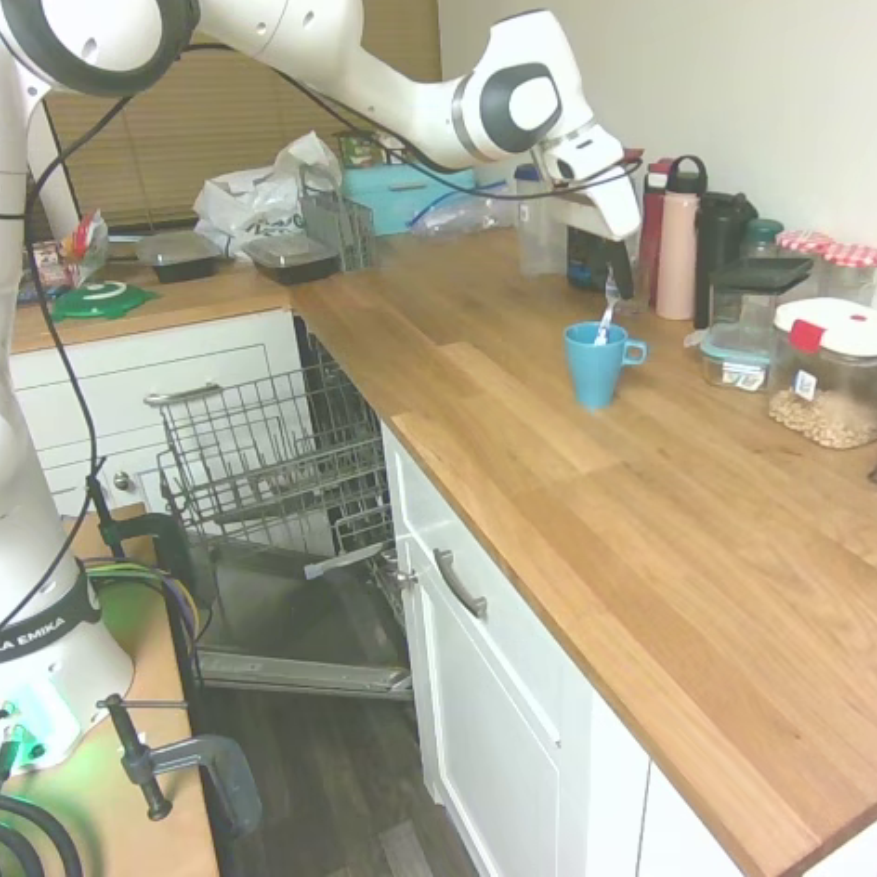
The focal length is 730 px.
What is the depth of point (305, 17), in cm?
60.2
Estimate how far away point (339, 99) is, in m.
0.749
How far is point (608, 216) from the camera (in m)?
0.824
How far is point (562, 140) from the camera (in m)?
0.833
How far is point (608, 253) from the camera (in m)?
0.907
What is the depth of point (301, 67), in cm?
64.5
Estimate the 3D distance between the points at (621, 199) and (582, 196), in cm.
6.8
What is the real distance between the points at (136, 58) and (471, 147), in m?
0.358
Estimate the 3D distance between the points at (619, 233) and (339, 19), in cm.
36.3
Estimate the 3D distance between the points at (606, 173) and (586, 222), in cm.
8.8
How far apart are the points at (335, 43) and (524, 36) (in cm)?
23.3
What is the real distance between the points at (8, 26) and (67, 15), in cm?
7.6
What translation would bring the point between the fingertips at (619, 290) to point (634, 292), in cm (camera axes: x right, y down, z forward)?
1.5, 0.9, -3.3
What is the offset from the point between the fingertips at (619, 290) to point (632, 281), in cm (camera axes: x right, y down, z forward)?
1.1, -0.4, -4.3
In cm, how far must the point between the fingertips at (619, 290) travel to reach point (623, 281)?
4.9
